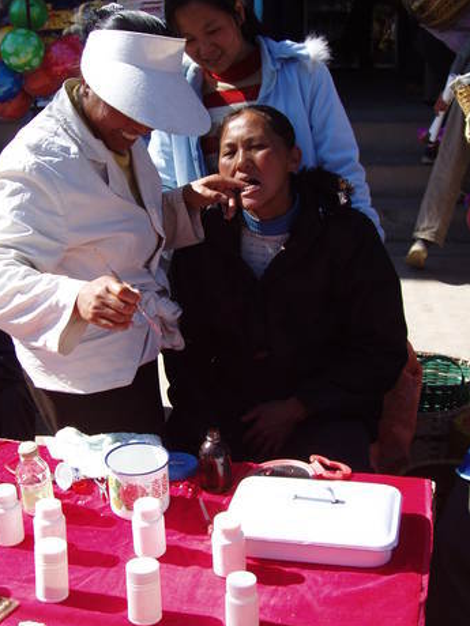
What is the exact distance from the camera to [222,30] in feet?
8.35

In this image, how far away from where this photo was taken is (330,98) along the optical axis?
2.77m

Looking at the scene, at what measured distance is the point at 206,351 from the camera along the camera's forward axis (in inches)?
106

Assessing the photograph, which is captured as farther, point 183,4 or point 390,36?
point 390,36

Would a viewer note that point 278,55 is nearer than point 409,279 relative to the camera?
Yes

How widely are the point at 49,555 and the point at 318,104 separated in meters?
1.75

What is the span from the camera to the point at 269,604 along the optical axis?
1533 millimetres

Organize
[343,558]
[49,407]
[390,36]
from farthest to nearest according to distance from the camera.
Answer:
[390,36] > [49,407] > [343,558]

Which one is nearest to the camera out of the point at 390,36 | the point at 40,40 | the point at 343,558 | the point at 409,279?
the point at 343,558

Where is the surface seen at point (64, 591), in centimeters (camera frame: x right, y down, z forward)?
(-31, 51, 156)

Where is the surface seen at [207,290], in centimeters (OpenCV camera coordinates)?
(-8, -7, 262)

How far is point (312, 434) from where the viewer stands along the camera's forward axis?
2512mm

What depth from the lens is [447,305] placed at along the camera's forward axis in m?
4.86

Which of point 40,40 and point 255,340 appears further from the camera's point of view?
point 40,40

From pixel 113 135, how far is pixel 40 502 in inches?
37.0

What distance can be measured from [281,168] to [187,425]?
84cm

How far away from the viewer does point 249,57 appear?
2.71 meters

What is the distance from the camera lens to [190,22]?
8.27 ft

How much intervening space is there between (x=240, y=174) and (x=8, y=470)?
103cm

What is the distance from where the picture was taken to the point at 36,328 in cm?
195

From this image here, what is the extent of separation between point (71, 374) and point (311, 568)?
0.87 meters

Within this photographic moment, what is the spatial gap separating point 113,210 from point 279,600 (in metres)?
1.10

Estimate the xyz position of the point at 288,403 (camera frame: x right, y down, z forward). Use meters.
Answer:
(0.16, 0.27, 2.51)
